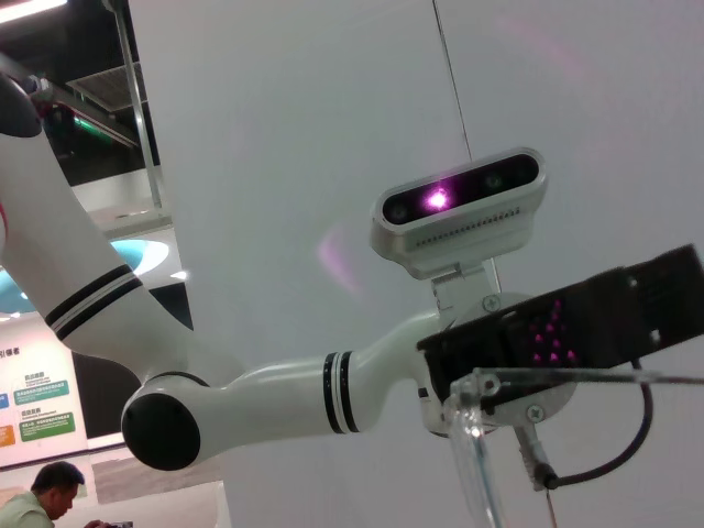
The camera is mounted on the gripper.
**Question:** Looking at this photo, is the surface at 102,508 or the surface at 323,337 farther from where the picture was taken?
**Answer:** The surface at 102,508.

**Question:** how far between the surface at 650,76 and the surface at 323,337
**Answer:** 0.5 m.

**Question:** Judge whether the surface at 650,76 lies more than 2 m away from the camera. Answer yes or no.
**Answer:** No.

**Question:** Which of the surface at 195,281 and the surface at 39,360 is at the greater distance from the camera?
**Answer:** The surface at 39,360.

**Question:** What's the camera depth reading for the surface at 0,345?
**Answer:** 5.5 m.

